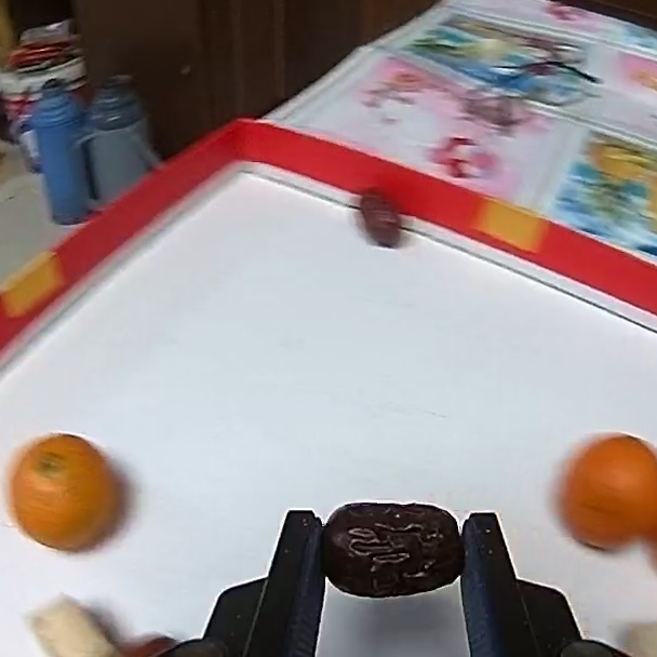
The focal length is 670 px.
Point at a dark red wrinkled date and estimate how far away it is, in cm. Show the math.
Pixel: (377, 547)
Opposite edges: (323, 550), (461, 550)
Apparent span = 461 - 323 = 138 px
True span ≈ 2.3 cm
Distance = focal length * true span / apparent span = 670 * 2.3 / 138 = 11.2 cm
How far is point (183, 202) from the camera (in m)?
0.276
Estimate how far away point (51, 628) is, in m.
0.137
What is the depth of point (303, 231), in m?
0.280
